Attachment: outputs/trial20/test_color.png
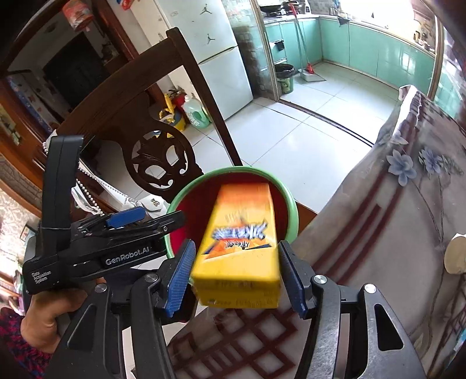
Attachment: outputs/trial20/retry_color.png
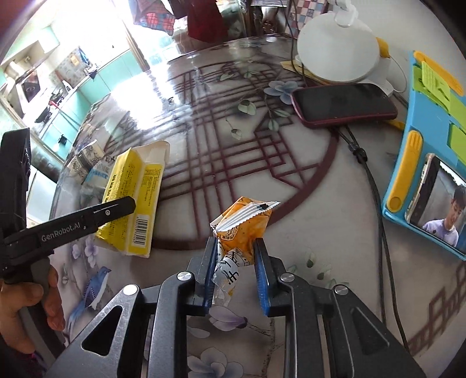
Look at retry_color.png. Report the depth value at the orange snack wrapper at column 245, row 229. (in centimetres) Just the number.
10.6
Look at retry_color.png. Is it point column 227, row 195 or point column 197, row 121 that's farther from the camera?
point column 197, row 121
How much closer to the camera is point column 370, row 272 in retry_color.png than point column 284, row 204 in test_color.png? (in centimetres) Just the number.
16.6
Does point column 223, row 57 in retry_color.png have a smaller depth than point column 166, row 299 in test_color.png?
no
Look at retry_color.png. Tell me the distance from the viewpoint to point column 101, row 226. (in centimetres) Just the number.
14.1
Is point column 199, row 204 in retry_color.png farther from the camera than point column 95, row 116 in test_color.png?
no
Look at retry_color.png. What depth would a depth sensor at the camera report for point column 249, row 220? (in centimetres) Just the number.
10.7
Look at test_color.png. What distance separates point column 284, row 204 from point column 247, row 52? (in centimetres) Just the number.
166.5
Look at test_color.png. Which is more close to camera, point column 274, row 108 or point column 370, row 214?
point column 370, row 214
